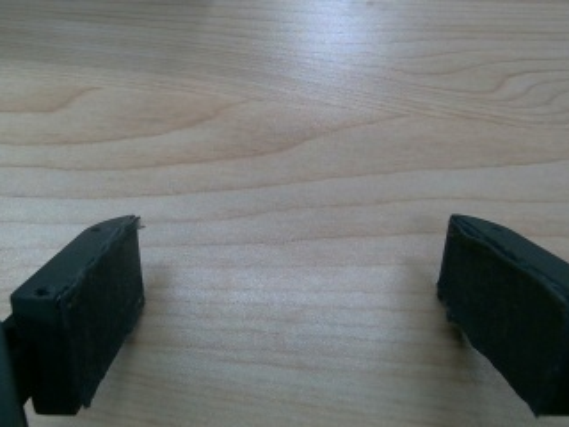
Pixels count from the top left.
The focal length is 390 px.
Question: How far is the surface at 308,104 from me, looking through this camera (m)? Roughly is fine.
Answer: Approximately 0.17 m

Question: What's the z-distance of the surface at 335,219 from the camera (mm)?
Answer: Approximately 145 mm

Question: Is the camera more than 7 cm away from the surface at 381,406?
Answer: Yes

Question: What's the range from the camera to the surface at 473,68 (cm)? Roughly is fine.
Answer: Approximately 18 cm

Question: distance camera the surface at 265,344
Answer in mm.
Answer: Approximately 124 mm

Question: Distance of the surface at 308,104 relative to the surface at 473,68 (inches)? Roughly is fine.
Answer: Approximately 3 in

